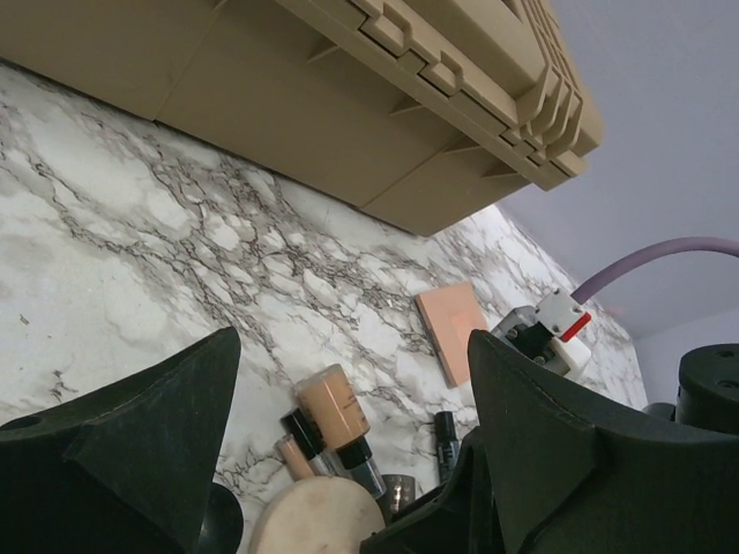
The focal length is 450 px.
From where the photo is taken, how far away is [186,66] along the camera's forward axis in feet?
0.94

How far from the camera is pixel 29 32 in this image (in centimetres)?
26.0

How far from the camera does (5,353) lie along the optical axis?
0.740 feet

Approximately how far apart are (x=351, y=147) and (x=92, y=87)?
18.5 centimetres

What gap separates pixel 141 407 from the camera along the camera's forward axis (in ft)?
0.29

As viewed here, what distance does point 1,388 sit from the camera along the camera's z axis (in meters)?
0.22

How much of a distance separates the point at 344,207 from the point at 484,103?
186 millimetres

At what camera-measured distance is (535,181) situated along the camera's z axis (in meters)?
0.40

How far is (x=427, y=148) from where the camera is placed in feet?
1.23

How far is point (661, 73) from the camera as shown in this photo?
53.6cm

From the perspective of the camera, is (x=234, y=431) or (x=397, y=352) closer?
(x=234, y=431)

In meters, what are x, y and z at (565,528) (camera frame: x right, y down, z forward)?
(0.032, 0.041, 0.075)

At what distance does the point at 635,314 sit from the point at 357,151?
76.0 centimetres

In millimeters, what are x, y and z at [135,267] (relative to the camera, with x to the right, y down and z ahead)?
(-152, -10, 288)

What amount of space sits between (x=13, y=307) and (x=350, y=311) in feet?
0.79

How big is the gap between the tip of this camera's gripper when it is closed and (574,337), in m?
0.14

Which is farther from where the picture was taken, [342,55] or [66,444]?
[342,55]

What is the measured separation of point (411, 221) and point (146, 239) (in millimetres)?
267

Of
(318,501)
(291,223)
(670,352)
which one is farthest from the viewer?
(670,352)

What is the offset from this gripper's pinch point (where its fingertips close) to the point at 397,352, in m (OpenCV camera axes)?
(0.030, 0.047, 0.276)

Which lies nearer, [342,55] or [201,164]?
[342,55]

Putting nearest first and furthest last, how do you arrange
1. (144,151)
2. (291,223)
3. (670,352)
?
(144,151) < (291,223) < (670,352)

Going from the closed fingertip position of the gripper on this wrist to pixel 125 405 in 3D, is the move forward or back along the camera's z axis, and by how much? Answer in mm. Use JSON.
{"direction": "back", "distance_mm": 64}

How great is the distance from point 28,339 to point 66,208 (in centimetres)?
8.5

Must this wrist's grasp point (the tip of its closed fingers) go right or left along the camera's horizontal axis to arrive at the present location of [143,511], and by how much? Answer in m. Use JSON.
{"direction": "left", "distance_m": 0.038}

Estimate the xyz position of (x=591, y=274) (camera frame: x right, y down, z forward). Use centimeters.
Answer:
(39.8, -1.5, 82.0)

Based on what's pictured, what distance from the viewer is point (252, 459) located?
290 mm
